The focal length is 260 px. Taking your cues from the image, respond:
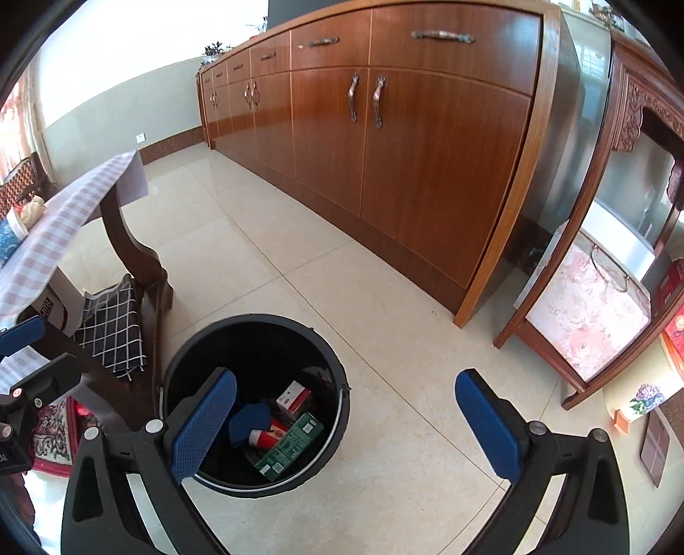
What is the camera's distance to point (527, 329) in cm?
51.7

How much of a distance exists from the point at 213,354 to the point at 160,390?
0.11 m

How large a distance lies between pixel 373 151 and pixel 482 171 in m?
0.29

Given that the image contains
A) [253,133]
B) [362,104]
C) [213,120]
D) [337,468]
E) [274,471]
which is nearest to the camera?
[274,471]

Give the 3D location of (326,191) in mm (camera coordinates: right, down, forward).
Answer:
(-63, -354, 848)

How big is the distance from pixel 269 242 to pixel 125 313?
0.53 metres

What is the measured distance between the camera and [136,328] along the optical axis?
468 millimetres

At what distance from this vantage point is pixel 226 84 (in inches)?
40.73

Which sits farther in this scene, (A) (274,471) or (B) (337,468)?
(B) (337,468)

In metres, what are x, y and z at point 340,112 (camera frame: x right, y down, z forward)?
(-0.013, -0.506, 0.600)

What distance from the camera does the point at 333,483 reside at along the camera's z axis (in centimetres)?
39.4

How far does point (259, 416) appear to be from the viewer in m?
0.42

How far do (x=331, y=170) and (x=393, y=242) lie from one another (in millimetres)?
312

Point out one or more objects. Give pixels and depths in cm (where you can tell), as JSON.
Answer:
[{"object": "green carton", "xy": [290, 444], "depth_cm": 35.5}, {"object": "long wooden cabinet", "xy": [384, 149], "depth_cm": 56.5}, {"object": "carved wooden stand", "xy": [596, 166]}, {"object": "red can", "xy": [269, 437], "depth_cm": 40.0}, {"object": "pink checked cloth", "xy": [56, 230]}]

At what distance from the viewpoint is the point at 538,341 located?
49.4 centimetres

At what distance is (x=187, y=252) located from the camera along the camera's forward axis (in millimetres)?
835

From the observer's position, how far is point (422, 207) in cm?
57.3

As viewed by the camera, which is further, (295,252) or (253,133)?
(253,133)
